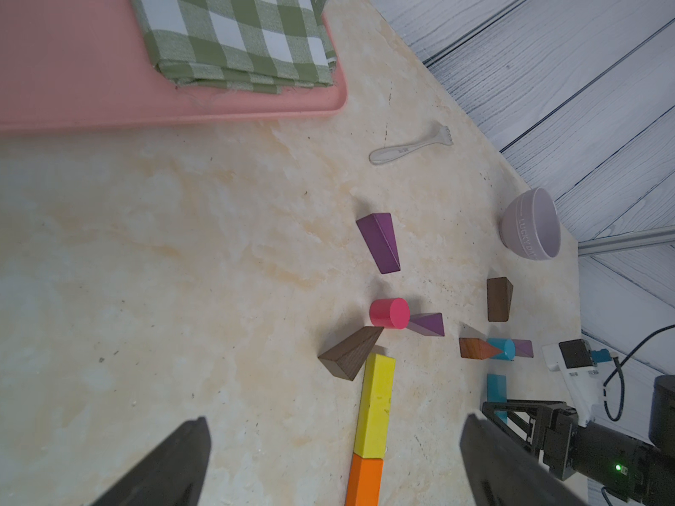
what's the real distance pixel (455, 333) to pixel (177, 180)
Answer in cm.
Roughly 36.6 cm.
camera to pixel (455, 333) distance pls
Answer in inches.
About 15.3 in.
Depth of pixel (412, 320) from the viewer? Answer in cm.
The camera is 30.9 cm from pixel (412, 320).
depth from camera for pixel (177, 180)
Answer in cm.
Estimated at 21.0 cm.
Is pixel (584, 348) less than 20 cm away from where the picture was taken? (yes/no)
no
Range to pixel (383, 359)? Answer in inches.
11.2 in from the camera.
